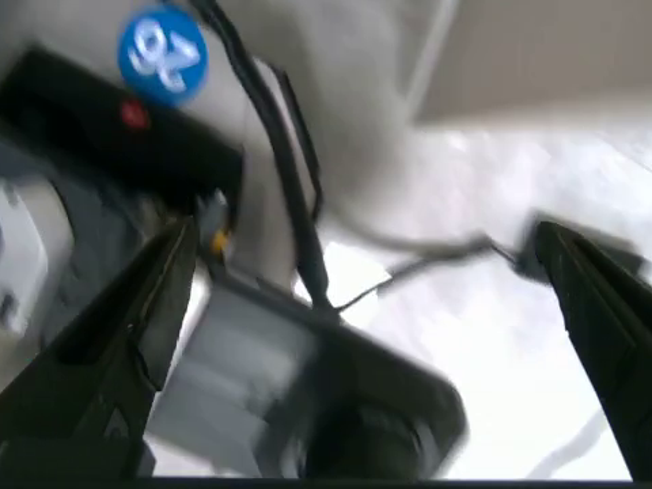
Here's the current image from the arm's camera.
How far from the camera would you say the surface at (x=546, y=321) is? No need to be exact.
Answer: The camera is 81 cm from the surface at (x=546, y=321).
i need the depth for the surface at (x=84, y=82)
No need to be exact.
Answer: Roughly 50 cm from the viewpoint.
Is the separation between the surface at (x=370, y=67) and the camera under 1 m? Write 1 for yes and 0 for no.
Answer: 1
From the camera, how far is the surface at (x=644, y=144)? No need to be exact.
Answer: I'd estimate 73 cm.
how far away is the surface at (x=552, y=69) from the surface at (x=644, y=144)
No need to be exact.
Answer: It's about 21 cm.
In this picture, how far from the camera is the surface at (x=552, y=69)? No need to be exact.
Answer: It's roughly 71 cm from the lens.
